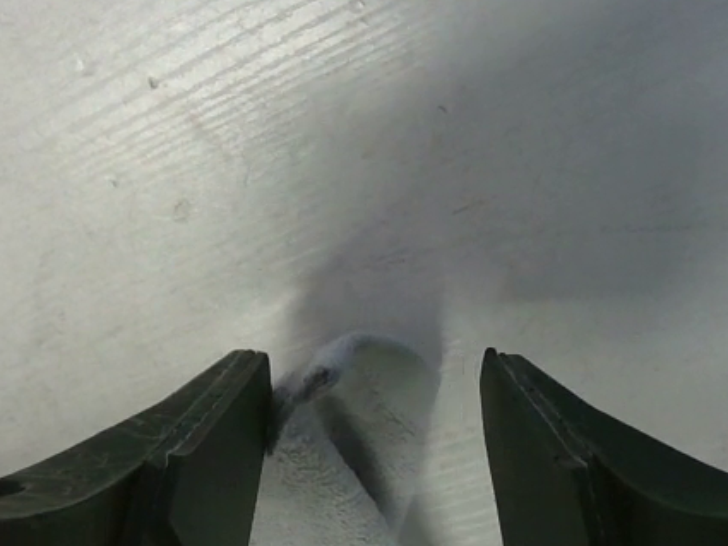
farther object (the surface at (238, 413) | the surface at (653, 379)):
the surface at (653, 379)
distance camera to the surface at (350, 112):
154 mm
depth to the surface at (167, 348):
181 mm
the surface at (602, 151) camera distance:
151 mm
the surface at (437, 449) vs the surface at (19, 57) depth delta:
29 mm
